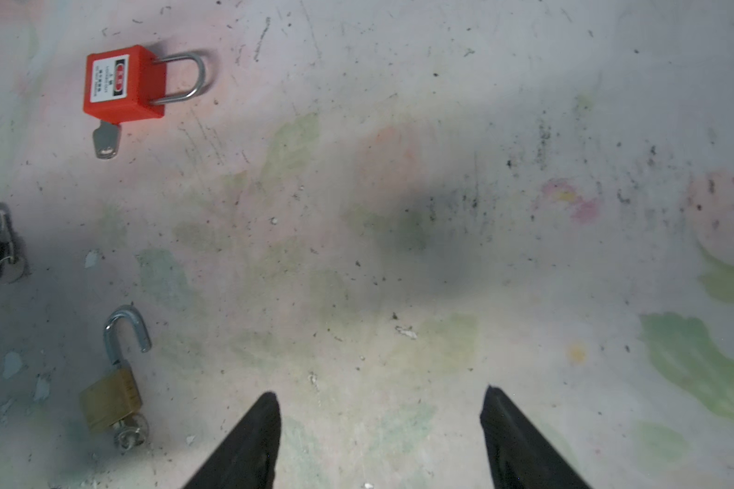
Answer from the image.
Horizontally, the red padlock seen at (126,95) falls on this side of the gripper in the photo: left
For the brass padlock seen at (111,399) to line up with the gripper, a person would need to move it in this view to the right.
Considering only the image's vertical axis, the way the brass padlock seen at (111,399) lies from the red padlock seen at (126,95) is down.
